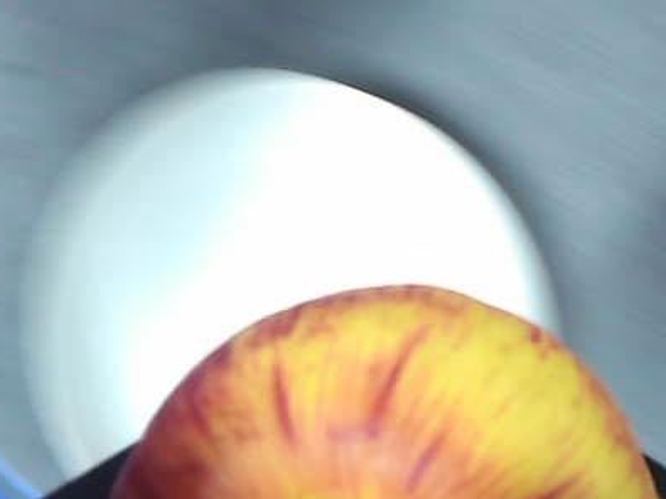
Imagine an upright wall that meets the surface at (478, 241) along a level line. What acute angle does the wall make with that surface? 61 deg
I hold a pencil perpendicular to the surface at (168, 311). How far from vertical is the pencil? 5 deg
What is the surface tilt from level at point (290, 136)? 34 deg
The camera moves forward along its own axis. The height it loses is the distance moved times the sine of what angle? 75 deg
